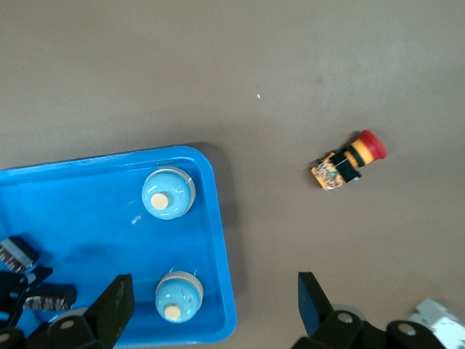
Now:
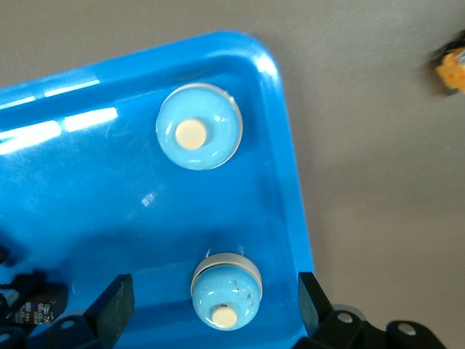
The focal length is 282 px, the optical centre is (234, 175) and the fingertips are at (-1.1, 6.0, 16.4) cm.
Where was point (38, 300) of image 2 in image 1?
[56, 295]
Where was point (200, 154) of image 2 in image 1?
[166, 211]
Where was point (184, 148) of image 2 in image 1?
[155, 208]
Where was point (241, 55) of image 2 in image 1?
[192, 160]
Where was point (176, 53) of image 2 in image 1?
[156, 155]
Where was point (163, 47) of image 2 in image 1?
[149, 151]
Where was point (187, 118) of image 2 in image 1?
[158, 191]
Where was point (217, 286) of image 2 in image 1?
[171, 292]
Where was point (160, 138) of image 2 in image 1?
[143, 198]
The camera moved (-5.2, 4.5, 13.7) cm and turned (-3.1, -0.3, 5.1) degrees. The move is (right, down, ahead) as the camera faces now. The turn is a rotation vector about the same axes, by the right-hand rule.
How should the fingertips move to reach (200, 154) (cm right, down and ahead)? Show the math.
Match in image 1: (166, 211)
Lens distortion: small
Without the rotation = (166, 211) rotated by (3.1, 0.3, -5.1) degrees = (171, 201)
Disparity in y = 201 - 154 = 47 px
Pixels from centre = 201 - 175 = 26 px
Depth = (focal length · move down - pixels from centre · move ahead) / disparity = (282 · 4.5 - 26 · 13.7) / 47 = (1269 - 356.2) / 47 = 912.8 / 47 = 19.4 cm
Right of the camera = (x - centre x) · depth / focal length = (200 - 234) · 19.4 / 282 = -2.3 cm
Down from the camera = (y - centre y) · depth / focal length = (154 - 175) · 19.4 / 282 = -1.4 cm
From the fingertips = (right, down, depth) - fingertips = (-2.3, -1.4, 19.4) - (-1.1, 6.0, 16.4) = (-1.2, -7.4, 3.0) cm
Between the fingers? no
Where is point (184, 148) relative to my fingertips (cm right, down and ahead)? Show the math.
Match in image 1: (155, 208)
Lens distortion: small
Without the rotation = (155, 208) rotated by (3.1, 0.3, -5.1) degrees = (160, 199)
Disparity in y = 199 - 148 = 51 px
Pixels from centre = 199 - 175 = 24 px
Depth = (focal length · move down - pixels from centre · move ahead) / disparity = (282 · 4.5 - 24 · 13.7) / 51 = (1269 - 328.8) / 51 = 940.2 / 51 = 18.4 cm
Right of the camera = (x - centre x) · depth / focal length = (184 - 234) · 18.4 / 282 = -3.3 cm
Down from the camera = (y - centre y) · depth / focal length = (148 - 175) · 18.4 / 282 = -1.8 cm
From the fingertips = (right, down, depth) - fingertips = (-3.3, -1.8, 18.4) - (-1.1, 6.0, 16.4) = (-2.2, -7.8, 2.0) cm
Between the fingers? no
